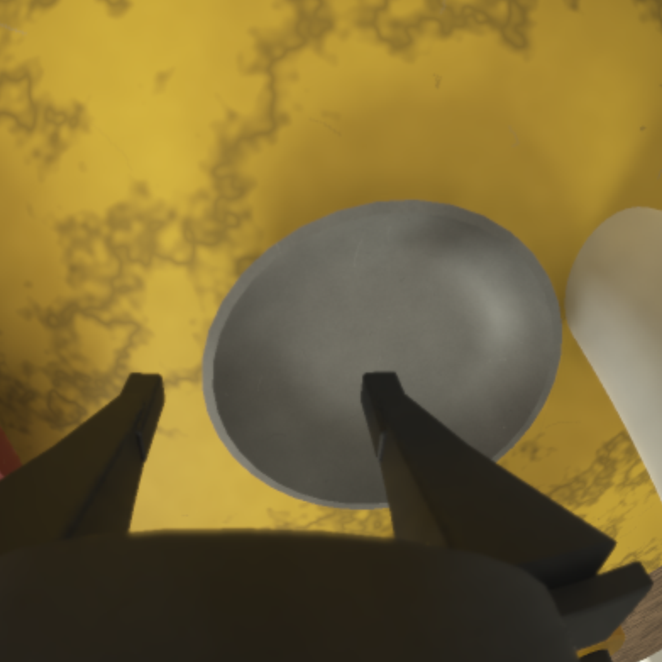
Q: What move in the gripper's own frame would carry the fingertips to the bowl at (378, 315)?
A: right: 3.3 centimeters; up: 1.0 centimeters; forward: 2.3 centimeters
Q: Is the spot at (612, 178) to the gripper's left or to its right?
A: right
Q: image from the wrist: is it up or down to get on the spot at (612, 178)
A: up
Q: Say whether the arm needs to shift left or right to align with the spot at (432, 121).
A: right
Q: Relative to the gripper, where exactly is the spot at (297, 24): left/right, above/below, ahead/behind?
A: right: 0.9 centimeters; up: 9.0 centimeters; forward: 2.4 centimeters
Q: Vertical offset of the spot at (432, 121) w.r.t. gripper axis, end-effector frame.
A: up: 6.6 centimeters
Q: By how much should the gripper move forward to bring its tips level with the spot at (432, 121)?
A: 2.4 centimeters
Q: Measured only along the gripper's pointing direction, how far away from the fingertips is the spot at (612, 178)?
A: 2.2 centimeters
